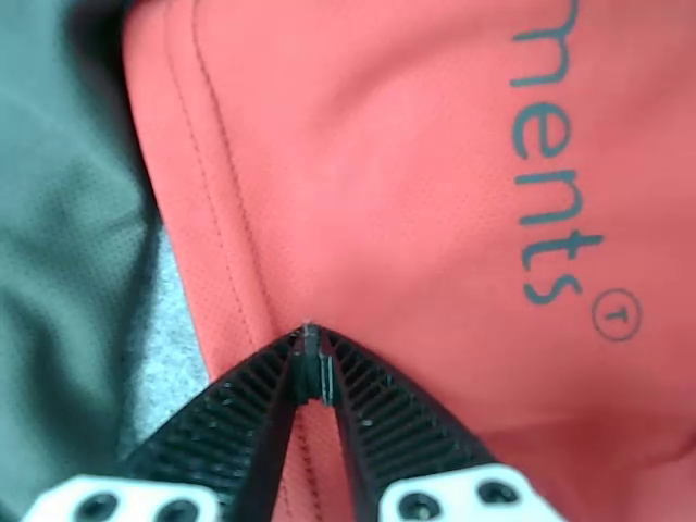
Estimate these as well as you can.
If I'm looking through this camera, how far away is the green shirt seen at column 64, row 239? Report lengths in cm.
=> About 10.8 cm.
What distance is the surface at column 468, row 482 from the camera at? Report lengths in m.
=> About 0.074 m.
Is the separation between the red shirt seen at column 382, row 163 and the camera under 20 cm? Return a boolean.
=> True
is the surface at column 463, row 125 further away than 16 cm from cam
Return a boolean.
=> False
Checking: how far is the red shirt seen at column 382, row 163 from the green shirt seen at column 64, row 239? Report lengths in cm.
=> About 7.2 cm.
